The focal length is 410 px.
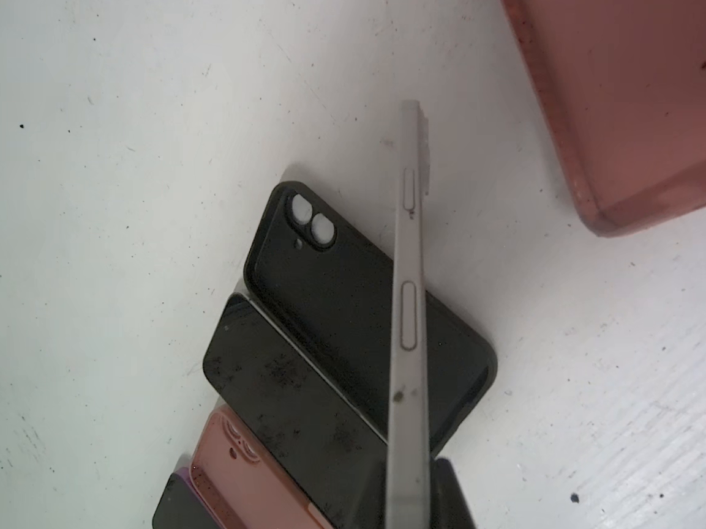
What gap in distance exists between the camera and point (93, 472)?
0.420 metres

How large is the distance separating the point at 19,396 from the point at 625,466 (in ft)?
1.852

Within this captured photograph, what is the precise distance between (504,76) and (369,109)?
70mm

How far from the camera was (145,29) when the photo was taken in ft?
0.998

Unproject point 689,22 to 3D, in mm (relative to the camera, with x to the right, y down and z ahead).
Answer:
(91, -61, 97)

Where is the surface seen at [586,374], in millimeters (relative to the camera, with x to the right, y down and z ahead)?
(100, 44, 165)

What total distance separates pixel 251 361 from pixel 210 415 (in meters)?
0.069

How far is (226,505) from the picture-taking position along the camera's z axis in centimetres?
31.0

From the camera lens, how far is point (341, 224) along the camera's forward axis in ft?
0.728

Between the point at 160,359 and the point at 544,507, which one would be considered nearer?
the point at 544,507

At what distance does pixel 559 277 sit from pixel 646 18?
0.094 meters

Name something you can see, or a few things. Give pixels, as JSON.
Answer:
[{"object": "bare phone", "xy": [411, 268]}]

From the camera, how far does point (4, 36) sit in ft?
1.375

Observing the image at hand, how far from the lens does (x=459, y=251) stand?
0.191 meters

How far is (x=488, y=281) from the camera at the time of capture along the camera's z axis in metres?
0.185

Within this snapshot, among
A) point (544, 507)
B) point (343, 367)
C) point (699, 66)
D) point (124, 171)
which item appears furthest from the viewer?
point (124, 171)

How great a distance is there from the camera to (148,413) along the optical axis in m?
0.357
